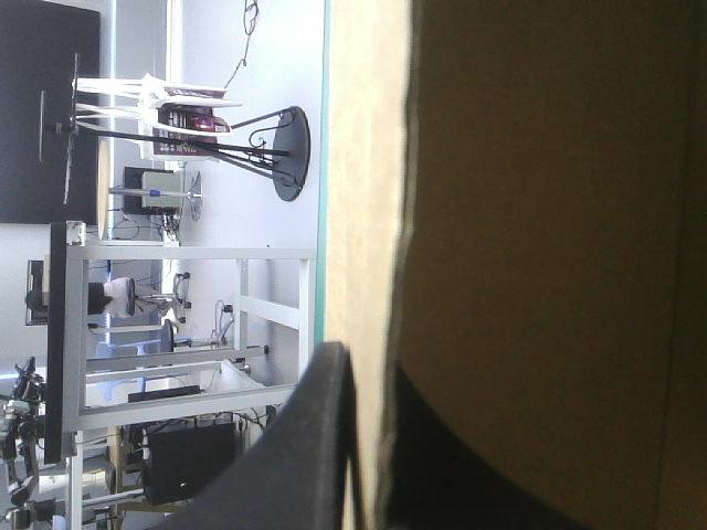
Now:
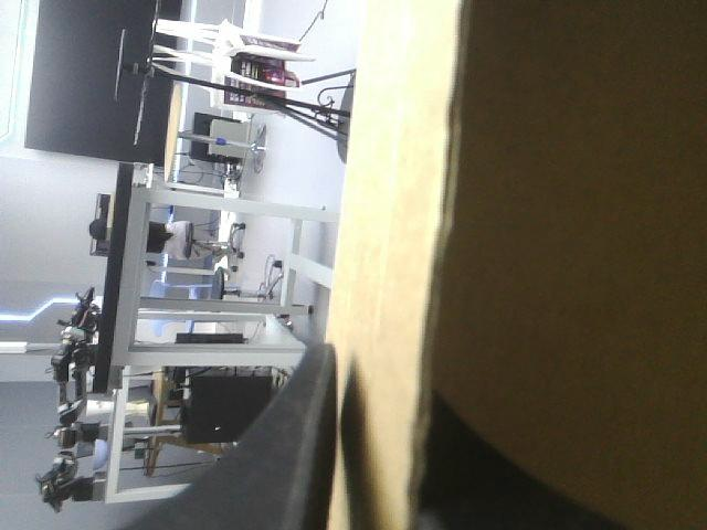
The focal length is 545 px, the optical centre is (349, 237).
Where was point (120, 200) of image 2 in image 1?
[56, 260]
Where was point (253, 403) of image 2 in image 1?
[217, 454]
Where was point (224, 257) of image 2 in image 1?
[170, 310]
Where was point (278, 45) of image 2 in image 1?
[204, 94]
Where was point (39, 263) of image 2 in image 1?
out of view
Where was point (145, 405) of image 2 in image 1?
[102, 474]
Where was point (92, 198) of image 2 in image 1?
[22, 266]
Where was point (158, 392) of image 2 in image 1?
[115, 458]
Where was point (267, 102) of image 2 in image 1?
[199, 148]
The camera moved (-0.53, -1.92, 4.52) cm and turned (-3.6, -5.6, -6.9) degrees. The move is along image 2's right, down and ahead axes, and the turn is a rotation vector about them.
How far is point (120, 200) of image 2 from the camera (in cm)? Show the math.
Same point in image 1: (56, 260)
Lens distortion: small
With the camera's turn undone = (56, 260) rotated by (3.6, 5.6, 6.9) degrees = (122, 195)
Shift in y = 195 - 200 = -5 px, too small to triangulate
Depth ≈ 179.8 cm
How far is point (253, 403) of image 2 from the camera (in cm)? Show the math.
Same point in image 1: (217, 454)
Lens distortion: small
With the camera's turn undone = (217, 454) rotated by (3.6, 5.6, 6.9) degrees = (252, 398)
Shift in y = 398 - 403 = -5 px, too small to triangulate
Depth ≈ 299.0 cm
